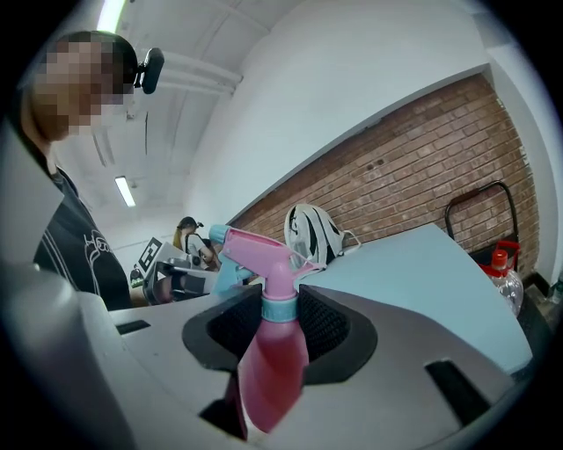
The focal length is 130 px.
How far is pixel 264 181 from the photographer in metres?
1.123

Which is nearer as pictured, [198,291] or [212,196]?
[198,291]

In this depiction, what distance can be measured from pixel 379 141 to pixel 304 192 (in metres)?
0.635

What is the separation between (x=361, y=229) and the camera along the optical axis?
2.670 ft

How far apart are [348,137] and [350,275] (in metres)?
0.811

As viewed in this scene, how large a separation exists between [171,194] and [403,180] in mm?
4475

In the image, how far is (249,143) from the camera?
114.8 centimetres

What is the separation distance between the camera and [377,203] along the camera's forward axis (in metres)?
0.720

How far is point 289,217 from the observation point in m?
0.833

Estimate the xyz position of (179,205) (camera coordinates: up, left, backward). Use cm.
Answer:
(54.0, 317.4, -349.6)

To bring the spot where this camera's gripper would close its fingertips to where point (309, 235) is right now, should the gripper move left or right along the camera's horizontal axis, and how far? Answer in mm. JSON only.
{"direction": "right", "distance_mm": 154}

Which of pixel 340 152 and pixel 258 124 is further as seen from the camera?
pixel 258 124

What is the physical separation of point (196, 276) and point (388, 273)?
22.43 inches

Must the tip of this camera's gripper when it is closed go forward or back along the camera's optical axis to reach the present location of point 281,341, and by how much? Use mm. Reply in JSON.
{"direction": "back", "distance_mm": 22}

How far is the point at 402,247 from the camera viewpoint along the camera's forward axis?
50.2cm

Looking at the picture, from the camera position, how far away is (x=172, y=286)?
0.467ft

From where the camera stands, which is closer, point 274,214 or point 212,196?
point 274,214

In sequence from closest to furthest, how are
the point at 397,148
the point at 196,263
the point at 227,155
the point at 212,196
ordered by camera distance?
the point at 196,263
the point at 397,148
the point at 227,155
the point at 212,196

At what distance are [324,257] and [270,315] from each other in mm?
679

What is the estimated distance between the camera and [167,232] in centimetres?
309.5

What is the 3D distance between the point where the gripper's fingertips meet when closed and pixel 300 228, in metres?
0.646

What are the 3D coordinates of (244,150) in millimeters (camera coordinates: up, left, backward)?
(724, 386, -1212)

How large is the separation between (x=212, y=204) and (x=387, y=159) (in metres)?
2.178

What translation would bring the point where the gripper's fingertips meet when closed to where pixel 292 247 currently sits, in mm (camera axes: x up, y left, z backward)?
(-98, -68, -687)

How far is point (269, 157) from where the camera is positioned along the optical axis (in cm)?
102.9

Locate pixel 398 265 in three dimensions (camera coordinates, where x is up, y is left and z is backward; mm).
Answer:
(-167, -444, -402)

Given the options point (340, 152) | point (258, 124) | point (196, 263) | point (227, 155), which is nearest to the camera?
point (196, 263)
